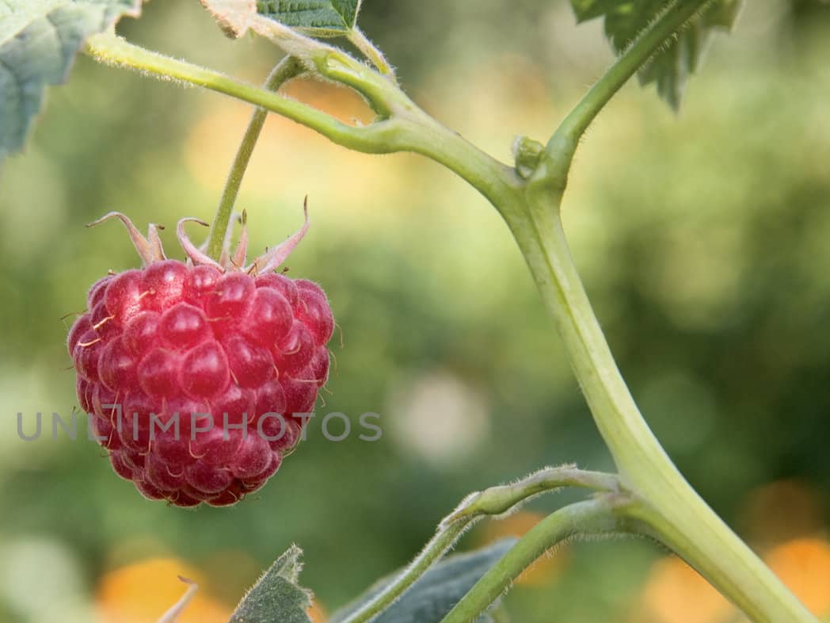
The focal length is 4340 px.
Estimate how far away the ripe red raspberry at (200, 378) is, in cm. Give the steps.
Edges: (192, 218), (192, 507)
Physical size ≈ 2.1 cm
Size in the image = 507 - 218 = 289 px
Distance = focal length × physical size / size in the image = 4340 × 2.1 / 289 = 31.5 cm
